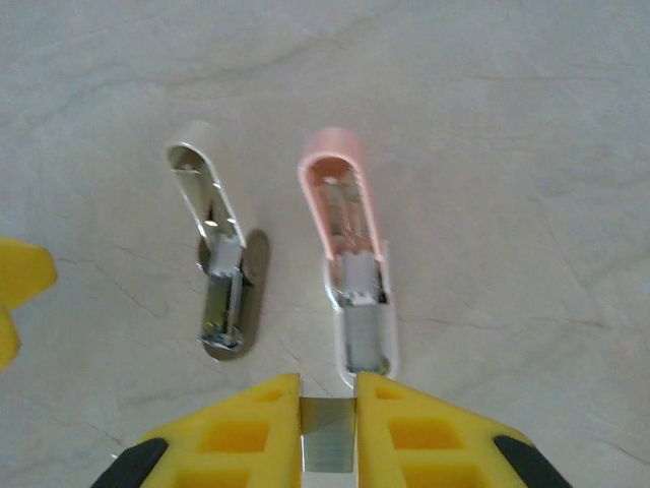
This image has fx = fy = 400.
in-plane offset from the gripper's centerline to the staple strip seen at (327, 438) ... 0 mm right, 11 mm down
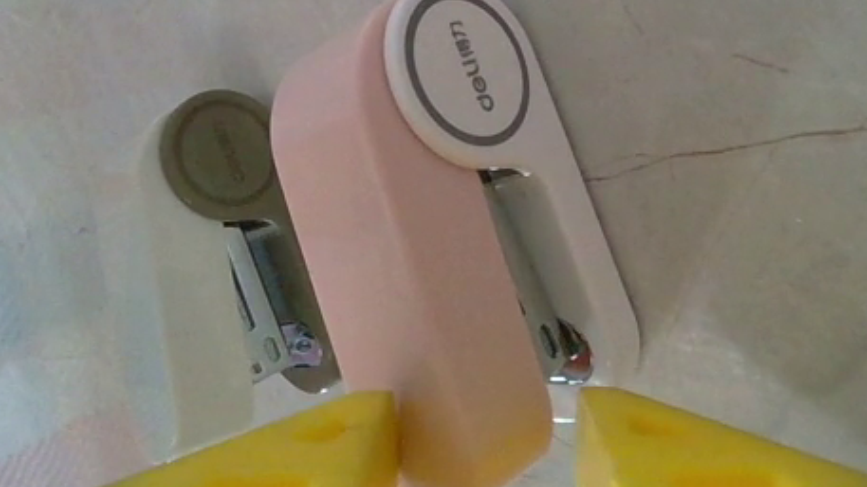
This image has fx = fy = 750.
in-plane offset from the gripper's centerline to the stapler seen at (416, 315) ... 8 mm left, 15 mm up
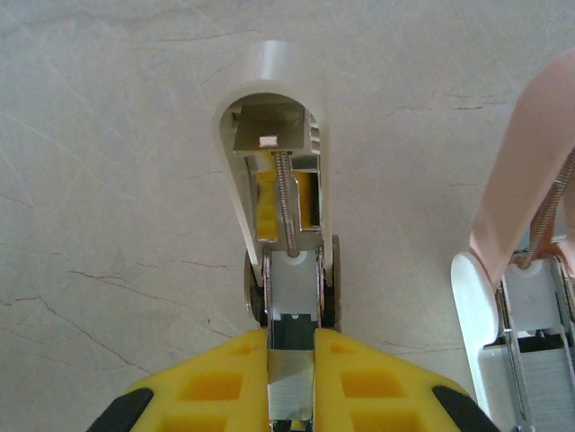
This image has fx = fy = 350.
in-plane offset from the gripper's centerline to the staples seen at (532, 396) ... 64 mm right, 10 mm down
